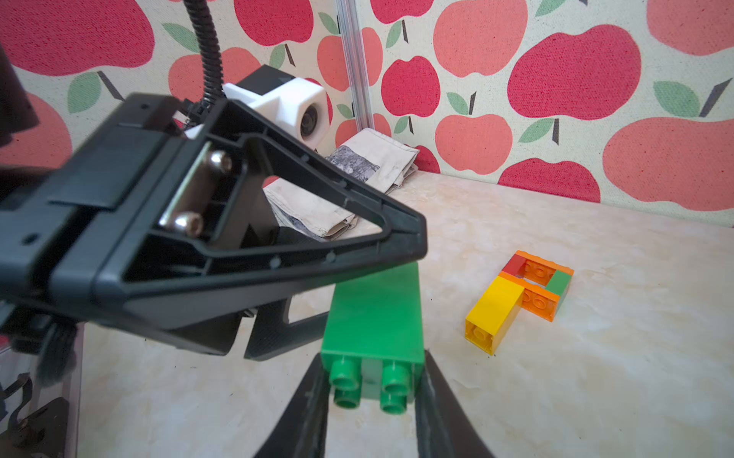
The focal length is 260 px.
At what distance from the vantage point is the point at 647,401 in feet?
0.736

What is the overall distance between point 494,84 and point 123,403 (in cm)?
73.6

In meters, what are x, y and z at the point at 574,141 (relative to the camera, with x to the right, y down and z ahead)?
(0.373, -0.135, 0.467)

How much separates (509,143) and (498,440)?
49.6 cm

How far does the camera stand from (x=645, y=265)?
341mm

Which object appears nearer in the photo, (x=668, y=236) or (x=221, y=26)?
(x=668, y=236)

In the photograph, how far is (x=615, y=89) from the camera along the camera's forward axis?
1.325 feet

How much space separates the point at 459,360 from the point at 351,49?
72.6cm

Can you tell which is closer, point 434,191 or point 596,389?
point 596,389

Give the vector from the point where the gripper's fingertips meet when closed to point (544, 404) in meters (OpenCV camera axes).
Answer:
(0.159, 0.105, 0.138)

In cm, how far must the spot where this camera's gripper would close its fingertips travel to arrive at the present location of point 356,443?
19.3

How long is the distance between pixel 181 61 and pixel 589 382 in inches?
28.98

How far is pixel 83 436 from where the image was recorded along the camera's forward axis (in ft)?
0.908

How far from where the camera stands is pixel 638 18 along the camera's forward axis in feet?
1.178

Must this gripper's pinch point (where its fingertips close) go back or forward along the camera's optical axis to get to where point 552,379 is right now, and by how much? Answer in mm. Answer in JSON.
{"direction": "forward", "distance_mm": 154}

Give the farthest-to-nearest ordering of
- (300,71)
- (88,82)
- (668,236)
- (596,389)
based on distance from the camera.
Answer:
1. (300,71)
2. (88,82)
3. (668,236)
4. (596,389)

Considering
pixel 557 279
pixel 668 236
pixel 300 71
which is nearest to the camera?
pixel 557 279

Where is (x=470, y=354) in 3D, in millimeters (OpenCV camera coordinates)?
(112, 136, 281)

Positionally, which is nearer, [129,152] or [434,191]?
[129,152]

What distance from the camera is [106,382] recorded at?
0.324m

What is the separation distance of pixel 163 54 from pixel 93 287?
1.891ft

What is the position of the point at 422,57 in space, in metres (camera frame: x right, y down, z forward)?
(0.123, -0.352, 0.590)

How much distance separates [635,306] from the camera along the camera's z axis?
29.6cm

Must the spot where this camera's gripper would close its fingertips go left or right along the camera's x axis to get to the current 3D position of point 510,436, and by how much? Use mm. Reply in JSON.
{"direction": "right", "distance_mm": 120}

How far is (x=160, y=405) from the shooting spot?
0.290 m

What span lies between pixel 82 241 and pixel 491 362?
0.318 metres

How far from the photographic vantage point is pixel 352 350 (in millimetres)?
81
